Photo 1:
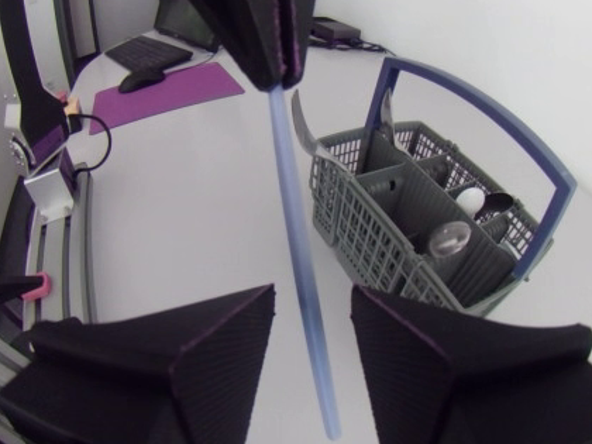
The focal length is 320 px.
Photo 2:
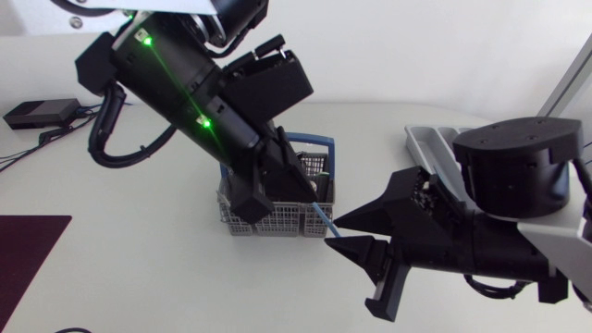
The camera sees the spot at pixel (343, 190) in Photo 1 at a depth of 295 mm.
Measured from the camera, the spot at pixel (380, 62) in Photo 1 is 858 mm away.
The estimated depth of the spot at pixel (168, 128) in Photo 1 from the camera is 546 mm.
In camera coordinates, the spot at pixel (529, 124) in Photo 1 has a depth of 591 mm.
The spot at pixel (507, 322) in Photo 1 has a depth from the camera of 300 mm.
